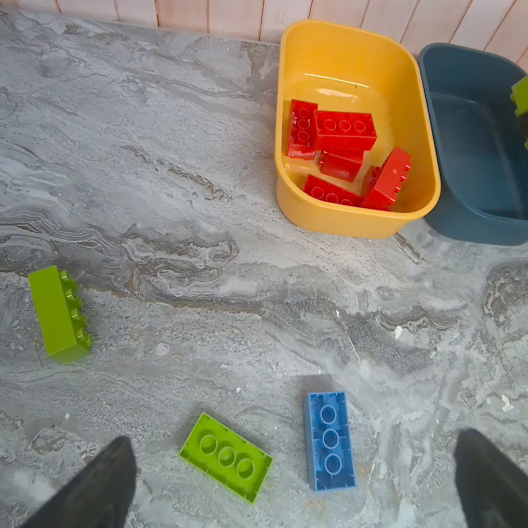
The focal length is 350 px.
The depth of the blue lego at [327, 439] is 10.7 inches.
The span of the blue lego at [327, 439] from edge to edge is 1.3 inches.
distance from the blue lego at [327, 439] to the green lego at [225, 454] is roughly 3.1 inches
